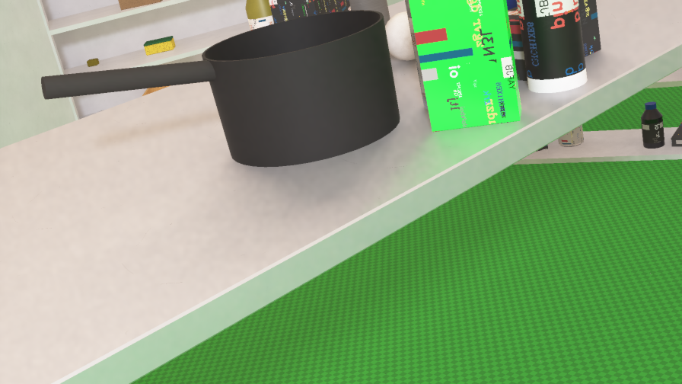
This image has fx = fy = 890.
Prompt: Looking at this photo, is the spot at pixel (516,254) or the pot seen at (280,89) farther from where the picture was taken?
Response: the spot at pixel (516,254)

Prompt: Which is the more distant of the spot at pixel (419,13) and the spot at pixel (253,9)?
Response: the spot at pixel (253,9)

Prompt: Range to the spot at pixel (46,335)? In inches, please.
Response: ~25.8 inches

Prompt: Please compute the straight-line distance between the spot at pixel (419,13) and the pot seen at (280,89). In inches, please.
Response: ~6.1 inches

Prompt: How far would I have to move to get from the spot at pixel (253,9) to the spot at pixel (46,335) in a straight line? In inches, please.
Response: ~28.8 inches

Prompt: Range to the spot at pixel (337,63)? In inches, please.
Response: ~34.6 inches

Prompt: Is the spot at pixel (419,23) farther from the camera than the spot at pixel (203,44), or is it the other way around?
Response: the spot at pixel (203,44)

